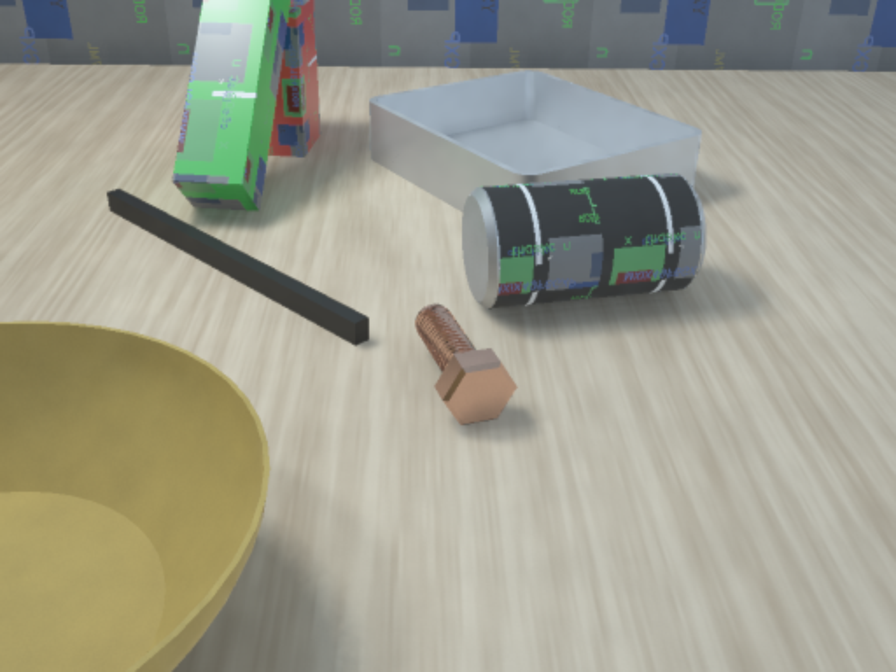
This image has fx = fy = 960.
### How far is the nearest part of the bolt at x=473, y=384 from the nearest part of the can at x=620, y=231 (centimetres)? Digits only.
2.8

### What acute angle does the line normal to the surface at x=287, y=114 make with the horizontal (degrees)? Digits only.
0

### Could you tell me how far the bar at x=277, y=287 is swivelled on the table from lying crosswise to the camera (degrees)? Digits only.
44

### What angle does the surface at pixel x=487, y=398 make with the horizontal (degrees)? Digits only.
90

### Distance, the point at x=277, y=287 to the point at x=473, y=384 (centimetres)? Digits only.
15.5

